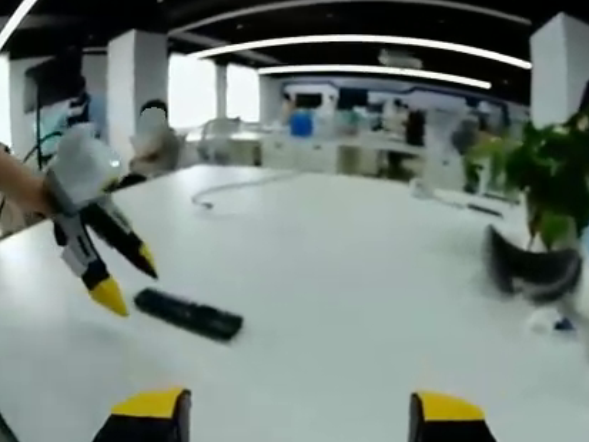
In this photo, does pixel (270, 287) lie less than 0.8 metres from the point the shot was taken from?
yes
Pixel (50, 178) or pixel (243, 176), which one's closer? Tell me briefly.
Pixel (50, 178).
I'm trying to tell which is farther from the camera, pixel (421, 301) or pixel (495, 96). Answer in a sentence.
That's pixel (495, 96).
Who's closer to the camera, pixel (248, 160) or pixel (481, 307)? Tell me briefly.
pixel (481, 307)
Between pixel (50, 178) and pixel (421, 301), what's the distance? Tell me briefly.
About 0.455 metres.
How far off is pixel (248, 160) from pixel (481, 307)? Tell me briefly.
approx 2.838 metres
